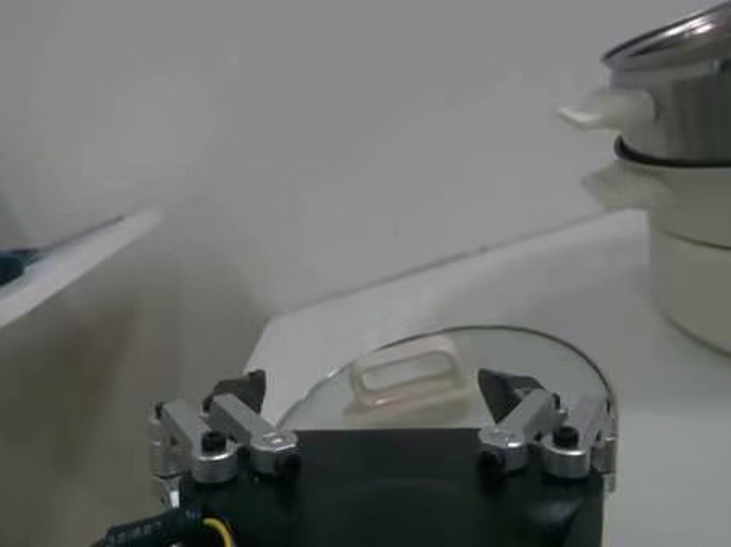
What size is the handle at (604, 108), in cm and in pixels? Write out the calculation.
Actual size ≈ 6.9 cm
Opposite edges: (560, 108), (655, 108)
Apparent size = 655 − 560 = 95 px
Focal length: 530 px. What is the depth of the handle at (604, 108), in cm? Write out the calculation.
Distance = focal length × actual size ÷ apparent size = 530 × 6.9 ÷ 95 = 38.5 cm
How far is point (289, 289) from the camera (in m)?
0.776
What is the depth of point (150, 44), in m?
0.696
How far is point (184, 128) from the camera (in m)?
0.723
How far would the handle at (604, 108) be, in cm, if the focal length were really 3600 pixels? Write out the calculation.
Distance = focal length × actual size ÷ apparent size = 3600 × 6.9 ÷ 95 = 261.5 cm
